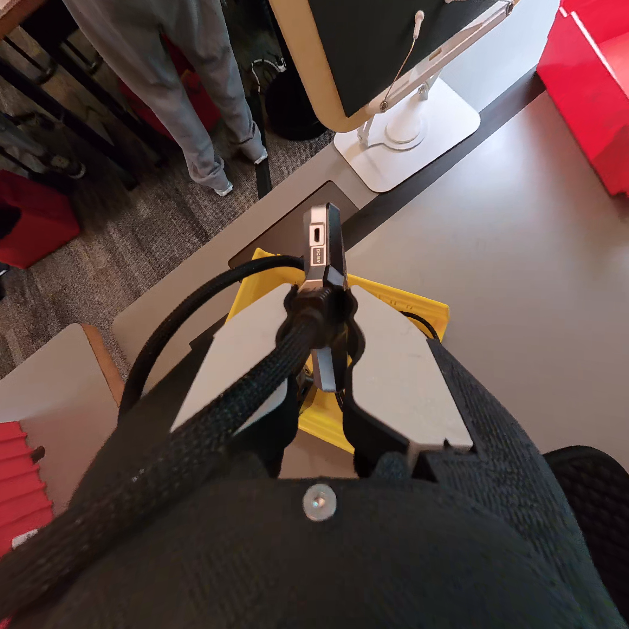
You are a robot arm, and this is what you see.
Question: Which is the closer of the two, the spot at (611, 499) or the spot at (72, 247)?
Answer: The spot at (611, 499)

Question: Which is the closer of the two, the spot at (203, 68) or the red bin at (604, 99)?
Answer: The red bin at (604, 99)

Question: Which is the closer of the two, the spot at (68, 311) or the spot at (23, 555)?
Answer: The spot at (23, 555)

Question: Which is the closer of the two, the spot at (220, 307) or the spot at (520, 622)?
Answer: The spot at (520, 622)

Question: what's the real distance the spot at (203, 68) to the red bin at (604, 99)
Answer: Approximately 1204 mm

